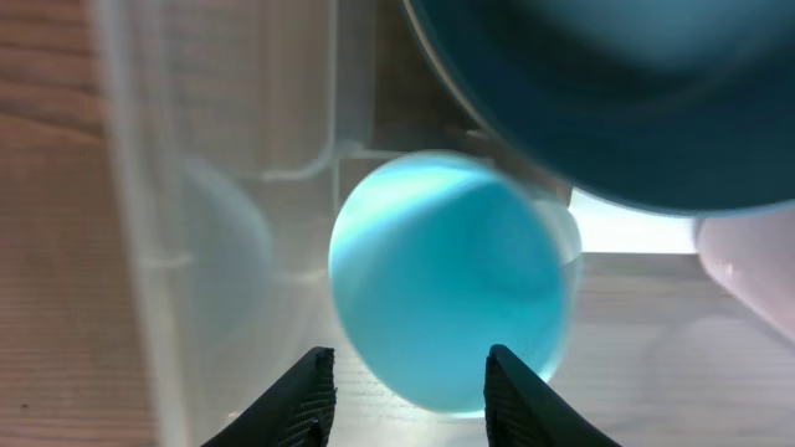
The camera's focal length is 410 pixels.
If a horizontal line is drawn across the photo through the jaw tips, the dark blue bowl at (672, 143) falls above it.
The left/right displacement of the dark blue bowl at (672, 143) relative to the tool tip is 9.2 centimetres to the right.
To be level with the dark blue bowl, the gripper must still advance 6.2 centimetres.
